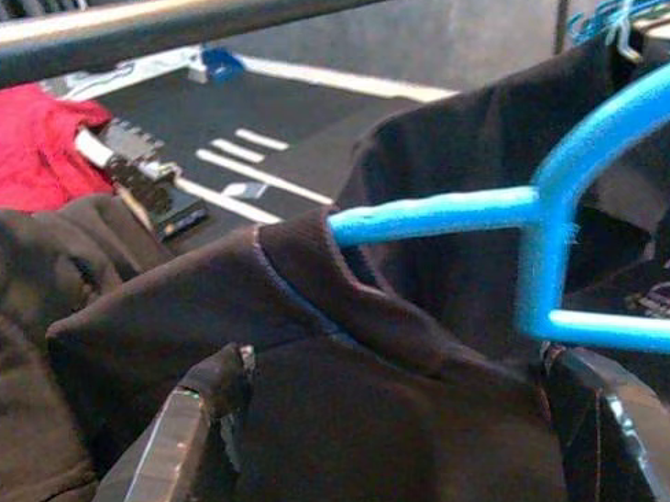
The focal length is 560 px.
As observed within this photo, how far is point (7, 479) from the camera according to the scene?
158mm

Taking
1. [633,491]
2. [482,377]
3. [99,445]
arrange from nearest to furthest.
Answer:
[633,491], [482,377], [99,445]

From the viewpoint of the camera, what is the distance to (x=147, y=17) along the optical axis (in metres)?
0.21

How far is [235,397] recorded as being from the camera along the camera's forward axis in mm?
94

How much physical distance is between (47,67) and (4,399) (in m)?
0.11

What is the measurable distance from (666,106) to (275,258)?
0.254 ft

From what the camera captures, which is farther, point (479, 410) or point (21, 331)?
point (21, 331)

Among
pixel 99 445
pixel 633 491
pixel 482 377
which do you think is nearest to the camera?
pixel 633 491

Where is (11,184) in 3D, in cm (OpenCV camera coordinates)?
(-61.9, -12.7, 109.2)

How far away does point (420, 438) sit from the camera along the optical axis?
118 millimetres

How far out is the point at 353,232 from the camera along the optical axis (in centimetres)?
11.4

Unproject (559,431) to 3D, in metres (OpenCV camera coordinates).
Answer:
(0.039, 0.032, 0.095)

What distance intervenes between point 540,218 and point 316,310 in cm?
5.0

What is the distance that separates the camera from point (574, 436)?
0.09 m

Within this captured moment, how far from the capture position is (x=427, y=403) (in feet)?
0.38

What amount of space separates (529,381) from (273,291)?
55 millimetres

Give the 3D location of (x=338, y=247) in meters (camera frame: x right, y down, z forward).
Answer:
(0.001, -0.001, 0.114)

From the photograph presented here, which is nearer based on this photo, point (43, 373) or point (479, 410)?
point (479, 410)

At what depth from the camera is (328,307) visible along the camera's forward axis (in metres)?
0.12

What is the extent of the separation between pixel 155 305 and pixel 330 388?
0.05m

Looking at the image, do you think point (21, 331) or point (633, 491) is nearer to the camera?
point (633, 491)

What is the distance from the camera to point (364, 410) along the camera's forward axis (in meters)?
0.12

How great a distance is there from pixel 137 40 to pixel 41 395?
0.13 m
